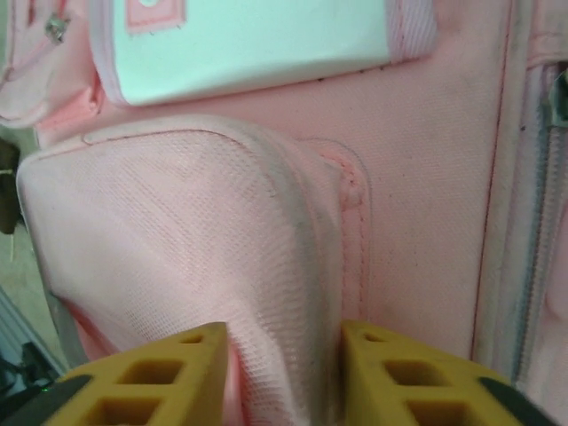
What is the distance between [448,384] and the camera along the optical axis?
6.3 centimetres

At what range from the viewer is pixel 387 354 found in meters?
0.072

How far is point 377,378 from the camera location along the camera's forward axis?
0.064 meters

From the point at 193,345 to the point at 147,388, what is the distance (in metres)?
0.016

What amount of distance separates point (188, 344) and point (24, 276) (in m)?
0.579

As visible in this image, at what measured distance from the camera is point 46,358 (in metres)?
0.493

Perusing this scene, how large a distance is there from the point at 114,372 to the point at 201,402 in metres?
0.018

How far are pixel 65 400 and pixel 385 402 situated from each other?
0.053 meters

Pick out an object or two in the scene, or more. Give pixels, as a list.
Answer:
- white-trimmed pocket (248, 35)

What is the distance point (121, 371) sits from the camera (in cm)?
6.6

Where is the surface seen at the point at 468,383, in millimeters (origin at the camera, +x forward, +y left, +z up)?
(62, -33, -31)

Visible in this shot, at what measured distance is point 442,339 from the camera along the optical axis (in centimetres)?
14.9

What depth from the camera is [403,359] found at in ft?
0.234

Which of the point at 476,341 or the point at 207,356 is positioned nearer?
the point at 207,356

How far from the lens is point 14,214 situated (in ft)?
1.552

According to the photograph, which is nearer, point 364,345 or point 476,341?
point 364,345

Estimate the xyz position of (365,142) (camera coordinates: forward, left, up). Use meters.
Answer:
(0.151, -0.035, 0.030)
